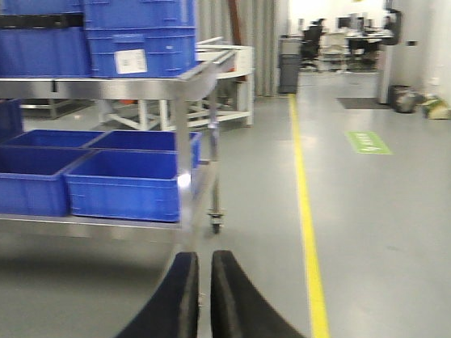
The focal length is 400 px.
Actual length of the white label, please.
0.11m
